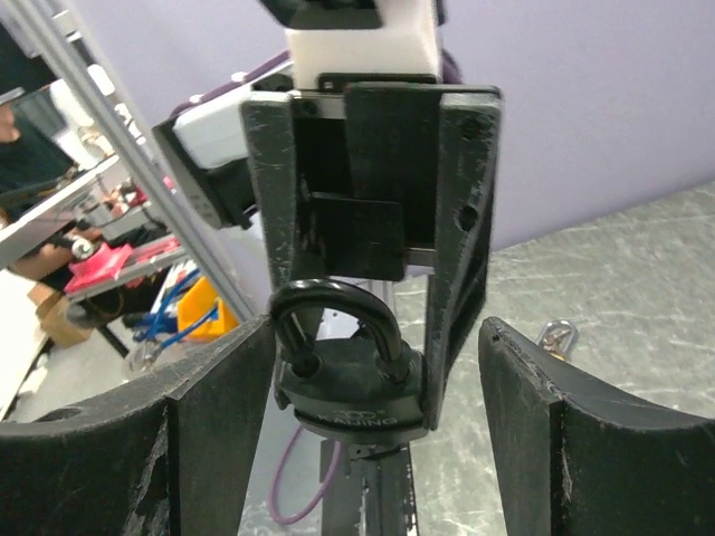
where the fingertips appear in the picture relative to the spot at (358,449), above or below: above
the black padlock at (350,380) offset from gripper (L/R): left 1.1 centimetres
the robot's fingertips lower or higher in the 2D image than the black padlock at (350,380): higher
